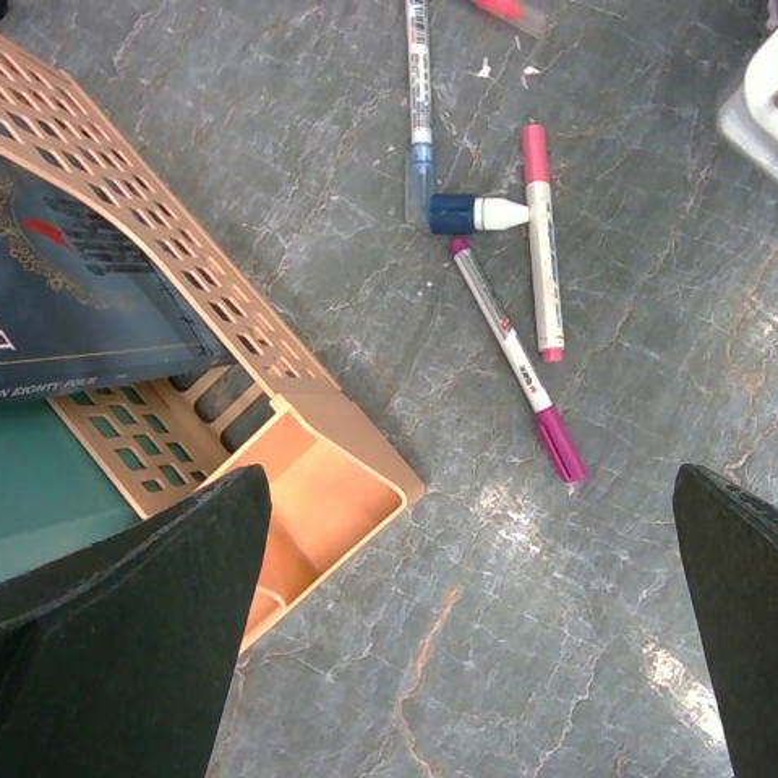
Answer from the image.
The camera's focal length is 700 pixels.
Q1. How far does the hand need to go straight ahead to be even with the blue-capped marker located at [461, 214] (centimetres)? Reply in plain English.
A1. For the fingertips to be even with the blue-capped marker located at [461, 214], the arm must advance 21.6 cm.

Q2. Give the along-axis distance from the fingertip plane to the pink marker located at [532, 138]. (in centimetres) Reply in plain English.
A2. Measured along the approach axis, the fingertips are short of the pink marker located at [532, 138] by 25.0 cm.

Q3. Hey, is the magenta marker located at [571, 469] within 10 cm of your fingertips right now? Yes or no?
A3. No.

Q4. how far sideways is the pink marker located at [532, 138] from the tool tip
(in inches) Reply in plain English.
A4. Relative to the jaws, the side-to-side position of the pink marker located at [532, 138] is 1.2 in to the right.

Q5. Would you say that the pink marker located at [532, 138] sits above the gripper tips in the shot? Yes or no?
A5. Yes.

